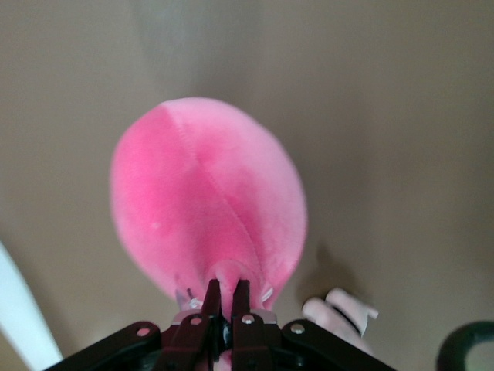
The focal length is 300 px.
Would the pink toy go between two walls 200 mm apart? Write 1 for yes and 0 for no.
1

From the camera, how far is the pink toy, in millimetres? Digits only.
202

